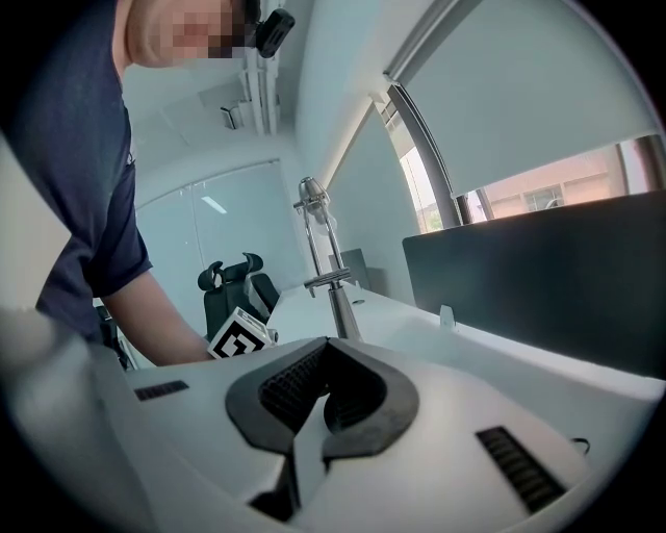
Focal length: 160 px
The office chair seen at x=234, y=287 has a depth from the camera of 136.9 centimeters.
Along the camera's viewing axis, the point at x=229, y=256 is 164.0 centimeters out.
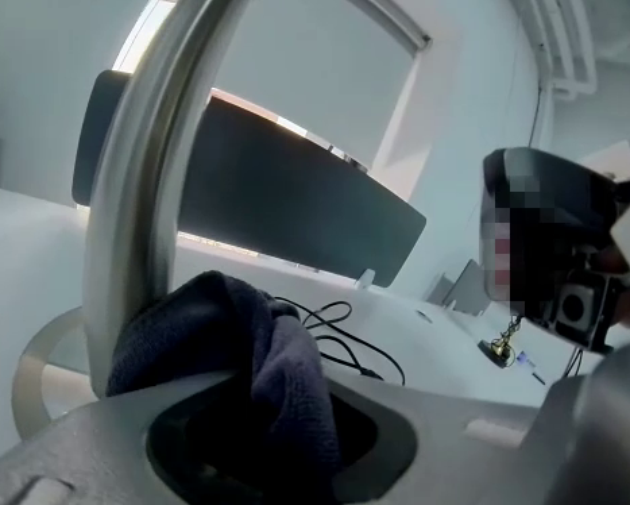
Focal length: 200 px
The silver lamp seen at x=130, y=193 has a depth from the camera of 5.7 centimeters.
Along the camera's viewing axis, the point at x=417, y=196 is 63.5 centimeters out.
